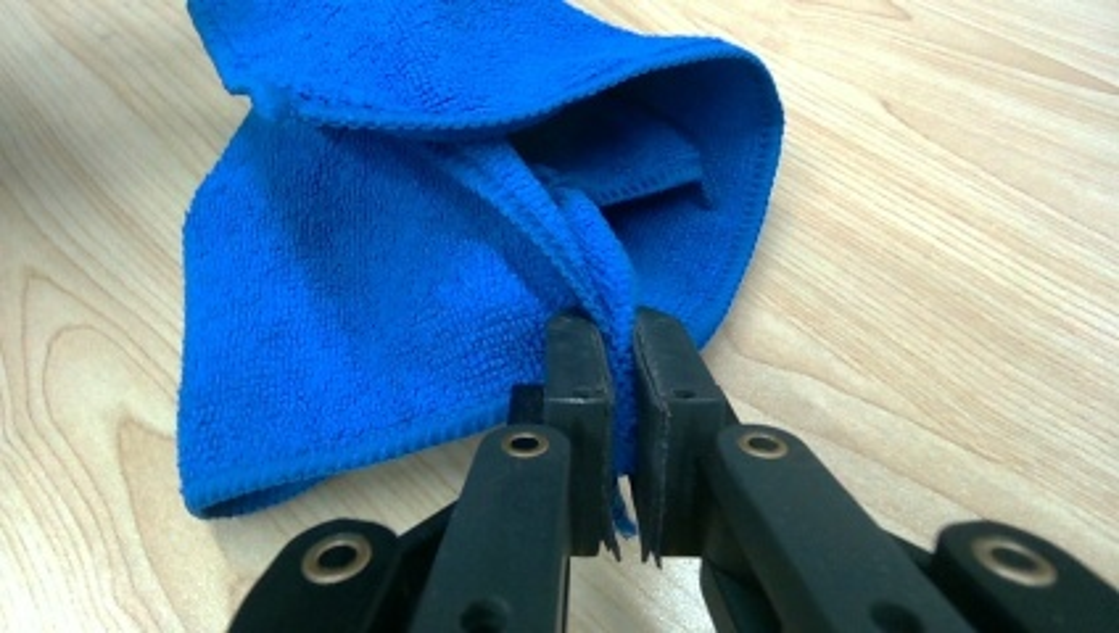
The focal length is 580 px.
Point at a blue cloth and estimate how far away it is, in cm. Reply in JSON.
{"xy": [494, 167], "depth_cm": 9.8}
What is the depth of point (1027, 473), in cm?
12.5
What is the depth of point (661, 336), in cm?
9.1
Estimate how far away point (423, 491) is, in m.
0.133
